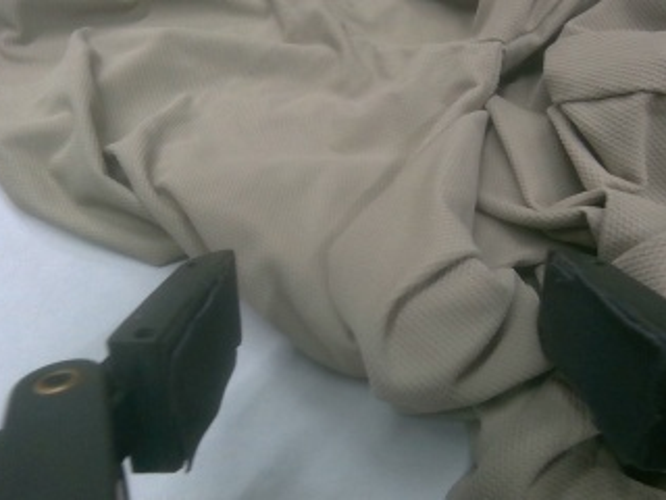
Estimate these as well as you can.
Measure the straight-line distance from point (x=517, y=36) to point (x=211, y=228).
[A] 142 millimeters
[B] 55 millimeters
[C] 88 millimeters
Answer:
[A] 142 millimeters
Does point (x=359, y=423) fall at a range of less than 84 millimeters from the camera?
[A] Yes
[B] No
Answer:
[B] No
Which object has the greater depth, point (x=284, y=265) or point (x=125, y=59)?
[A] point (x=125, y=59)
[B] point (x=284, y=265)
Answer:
[A] point (x=125, y=59)
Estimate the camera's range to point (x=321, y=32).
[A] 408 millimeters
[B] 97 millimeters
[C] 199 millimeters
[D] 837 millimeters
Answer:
[C] 199 millimeters
